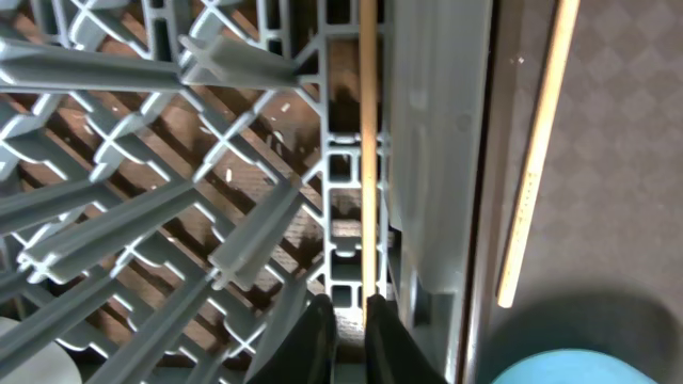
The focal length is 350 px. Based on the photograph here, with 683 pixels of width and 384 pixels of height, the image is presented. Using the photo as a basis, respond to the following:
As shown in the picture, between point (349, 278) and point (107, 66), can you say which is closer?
point (107, 66)

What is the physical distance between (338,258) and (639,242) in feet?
0.499

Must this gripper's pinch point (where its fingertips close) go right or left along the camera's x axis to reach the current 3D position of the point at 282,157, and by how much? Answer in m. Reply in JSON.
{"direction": "left", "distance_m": 0.029}

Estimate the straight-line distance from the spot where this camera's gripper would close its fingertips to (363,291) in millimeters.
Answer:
79

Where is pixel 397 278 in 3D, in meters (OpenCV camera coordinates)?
(0.025, 0.040, 0.161)

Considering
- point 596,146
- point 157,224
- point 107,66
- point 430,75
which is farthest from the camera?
point 596,146

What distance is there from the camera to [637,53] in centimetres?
15.0

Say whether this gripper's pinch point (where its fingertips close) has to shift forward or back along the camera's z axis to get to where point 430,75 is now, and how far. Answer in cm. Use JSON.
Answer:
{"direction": "back", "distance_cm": 2.1}

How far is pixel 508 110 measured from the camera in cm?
16.0

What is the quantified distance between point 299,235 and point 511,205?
108mm

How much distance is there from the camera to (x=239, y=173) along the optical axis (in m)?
0.174

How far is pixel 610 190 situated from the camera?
0.167 meters

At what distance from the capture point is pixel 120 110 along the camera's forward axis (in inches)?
6.54

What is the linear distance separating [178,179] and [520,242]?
0.562 ft

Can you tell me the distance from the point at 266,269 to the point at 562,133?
0.163 meters

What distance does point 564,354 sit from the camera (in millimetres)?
184

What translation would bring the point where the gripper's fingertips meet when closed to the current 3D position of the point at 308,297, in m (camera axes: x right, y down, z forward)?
(-0.017, 0.020, 0.084)

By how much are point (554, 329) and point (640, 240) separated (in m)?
0.063

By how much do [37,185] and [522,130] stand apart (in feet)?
0.823

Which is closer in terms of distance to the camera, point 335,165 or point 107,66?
point 107,66

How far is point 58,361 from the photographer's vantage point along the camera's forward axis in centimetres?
18.5

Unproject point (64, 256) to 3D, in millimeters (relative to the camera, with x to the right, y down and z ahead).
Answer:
(-78, 18, 96)

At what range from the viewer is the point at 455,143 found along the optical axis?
0.242 ft

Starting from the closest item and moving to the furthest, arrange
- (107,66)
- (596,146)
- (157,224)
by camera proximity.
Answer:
(107,66)
(157,224)
(596,146)

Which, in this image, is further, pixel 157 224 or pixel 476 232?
pixel 476 232

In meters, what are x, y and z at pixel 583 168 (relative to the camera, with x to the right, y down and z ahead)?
(0.115, -0.012, 0.165)

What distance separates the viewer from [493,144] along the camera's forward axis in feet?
0.538
